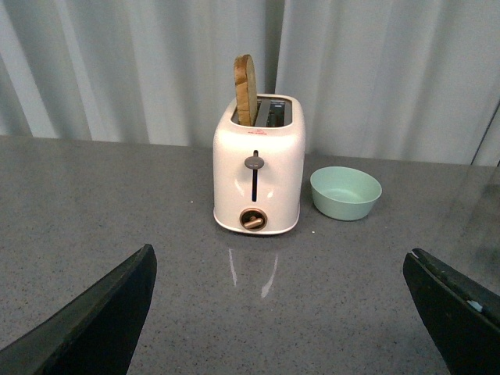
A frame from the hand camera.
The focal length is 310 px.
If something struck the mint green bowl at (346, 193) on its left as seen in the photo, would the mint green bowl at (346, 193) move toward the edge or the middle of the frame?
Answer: the edge
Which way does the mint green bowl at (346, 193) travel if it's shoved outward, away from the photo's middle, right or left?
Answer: right
